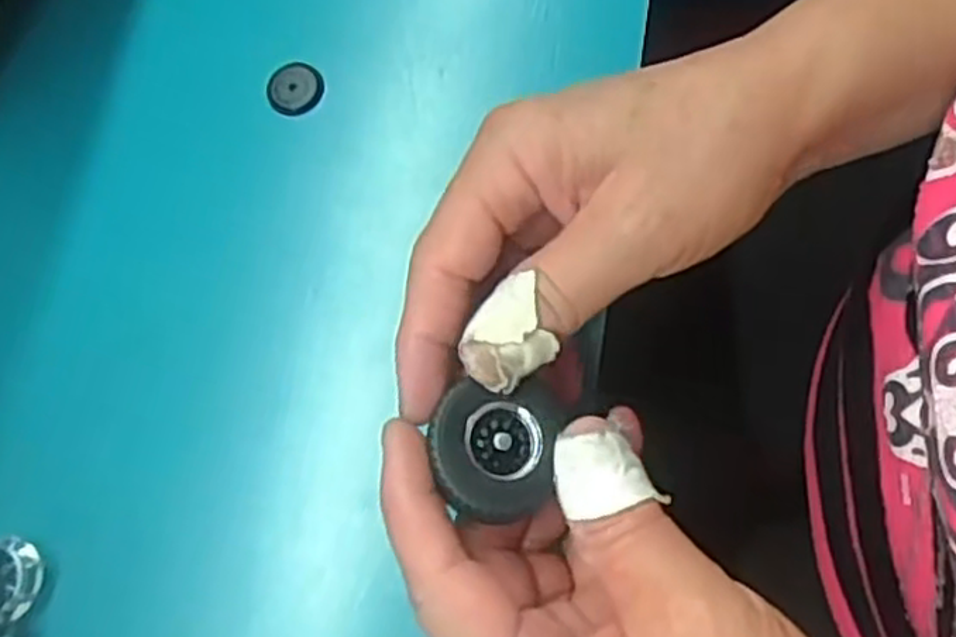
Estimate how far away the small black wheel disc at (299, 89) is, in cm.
35.3
